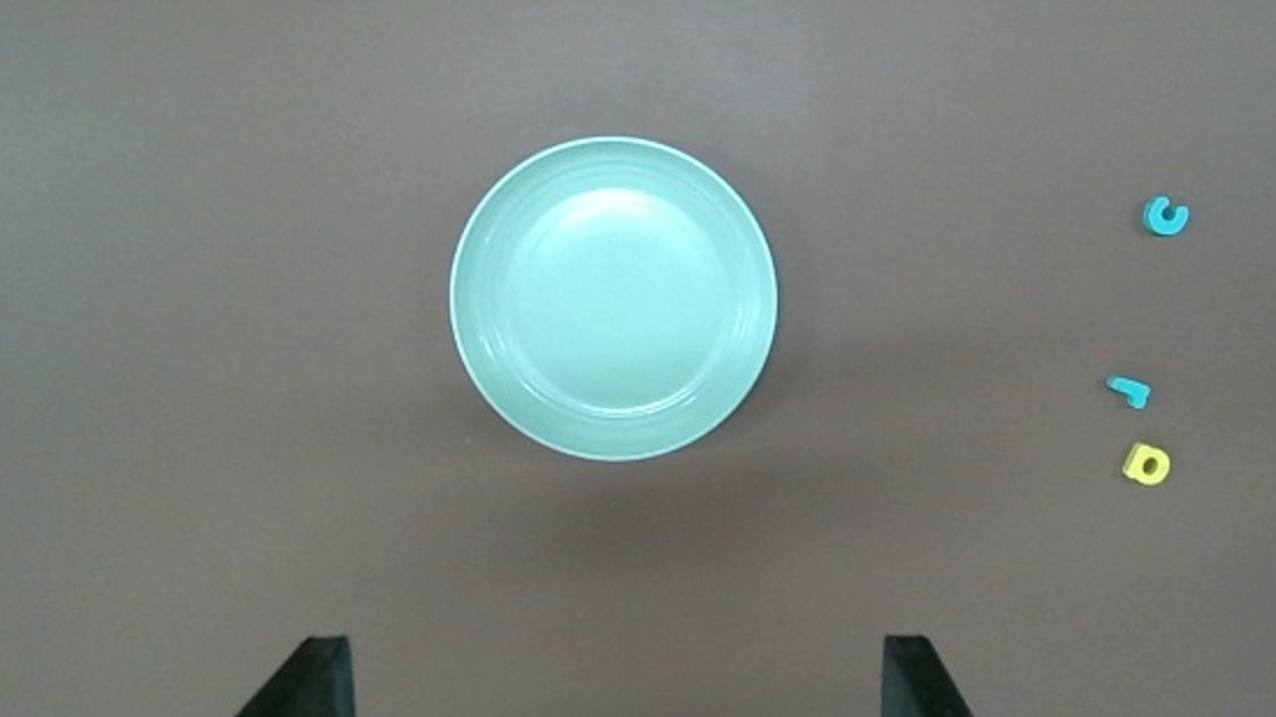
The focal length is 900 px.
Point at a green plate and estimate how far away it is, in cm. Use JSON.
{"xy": [611, 284], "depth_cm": 56.2}
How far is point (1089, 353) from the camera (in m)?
0.575
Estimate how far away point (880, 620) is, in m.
0.598
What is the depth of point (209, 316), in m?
0.572
